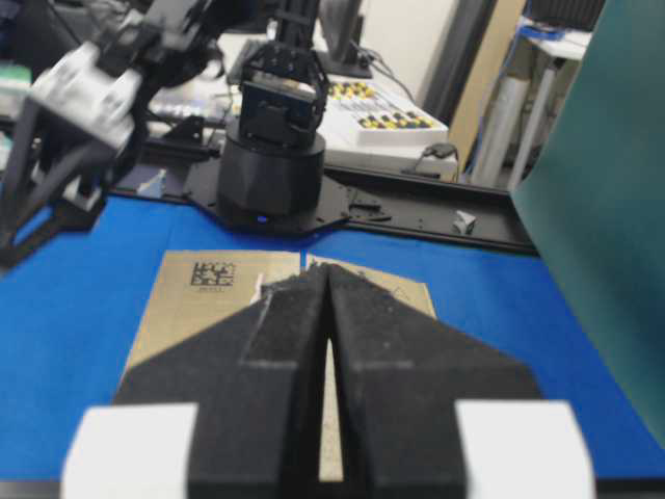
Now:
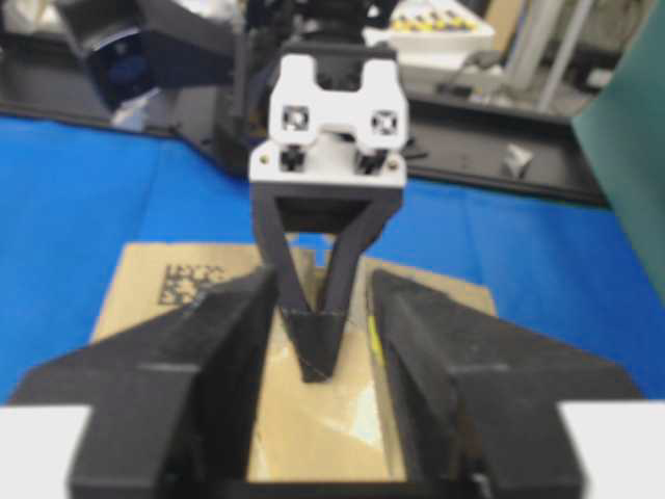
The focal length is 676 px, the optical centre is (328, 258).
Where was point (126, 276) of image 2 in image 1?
[167, 269]
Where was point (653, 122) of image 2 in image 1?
[568, 187]
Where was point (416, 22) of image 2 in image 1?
[382, 121]
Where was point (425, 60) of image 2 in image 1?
[391, 151]
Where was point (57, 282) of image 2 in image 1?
[101, 299]
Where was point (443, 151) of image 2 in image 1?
[403, 215]
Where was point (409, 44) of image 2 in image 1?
[376, 137]
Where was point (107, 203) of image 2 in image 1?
[135, 247]
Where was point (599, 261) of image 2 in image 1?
[529, 294]
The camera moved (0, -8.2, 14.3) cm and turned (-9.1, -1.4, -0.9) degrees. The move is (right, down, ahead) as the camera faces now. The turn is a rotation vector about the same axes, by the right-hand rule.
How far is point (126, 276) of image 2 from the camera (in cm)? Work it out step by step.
Same point in image 1: (167, 269)
Lens distortion: small
Corrected for the turn = (167, 269) rotated by (9.1, 1.4, 0.9) degrees = (184, 159)
Disparity in y = 159 - 276 = -117 px
Pixels from centre = 159 - 258 = -99 px
Depth = (focal length * move down - pixels from centre * move ahead) / disparity = (676 * (-8.2) - (-99) * 14.3) / (-117) = (-5543.2 - (-1415.7)) / (-117) = -4127.5 / (-117) = 35.3 cm
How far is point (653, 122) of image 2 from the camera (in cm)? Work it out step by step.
Same point in image 1: (568, 187)
Lens distortion: small
Corrected for the turn = (568, 187) rotated by (9.1, 1.4, 0.9) degrees = (596, 79)
Disparity in x = 596 - 653 = -57 px
Pixels from centre = 596 - 328 = 268 px
Depth = (focal length * move right - pixels from centre * move ahead) / disparity = (676 * 0 - 268 * 14.3) / (-57) = (0 - 3832.4) / (-57) = -3832.4 / (-57) = 67.2 cm
